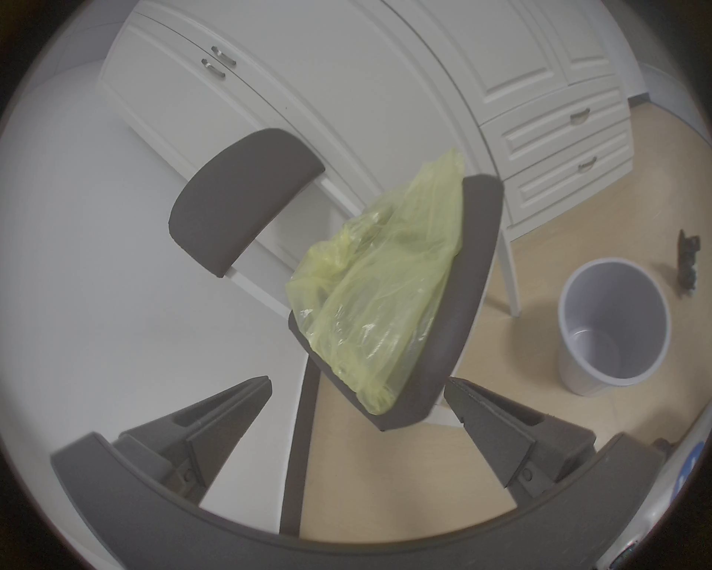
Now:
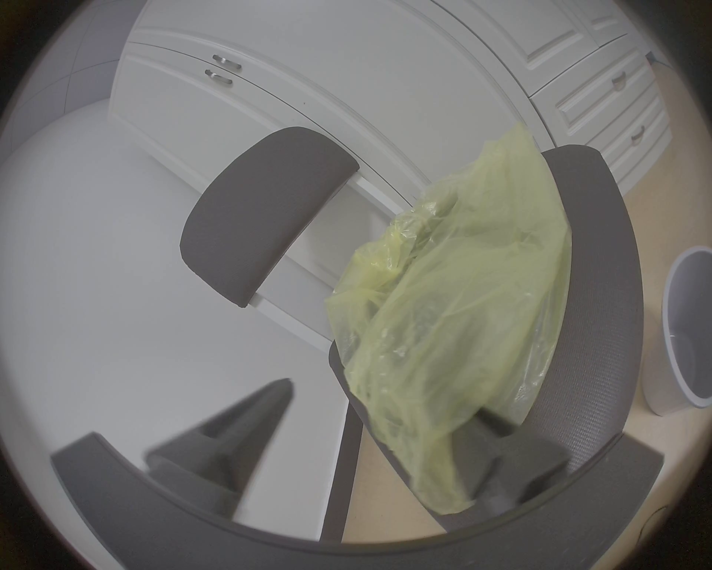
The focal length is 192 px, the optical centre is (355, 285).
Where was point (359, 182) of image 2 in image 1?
[324, 182]
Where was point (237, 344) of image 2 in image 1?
[204, 318]
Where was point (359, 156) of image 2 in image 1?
[326, 160]
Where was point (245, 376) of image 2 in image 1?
[211, 348]
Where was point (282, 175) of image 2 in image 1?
[260, 172]
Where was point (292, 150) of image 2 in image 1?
[270, 150]
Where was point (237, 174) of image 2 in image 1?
[222, 166]
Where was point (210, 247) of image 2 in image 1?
[196, 227]
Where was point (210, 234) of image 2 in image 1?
[196, 216]
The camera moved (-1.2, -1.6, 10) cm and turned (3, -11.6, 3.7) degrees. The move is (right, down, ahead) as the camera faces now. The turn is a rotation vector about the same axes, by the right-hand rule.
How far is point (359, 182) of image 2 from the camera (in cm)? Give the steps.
In image 1: (324, 182)
Lens distortion: too large to triangulate
Depth ≈ 40.2 cm
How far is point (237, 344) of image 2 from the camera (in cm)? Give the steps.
In image 1: (204, 318)
Lens distortion: too large to triangulate
Depth ≈ 59.2 cm
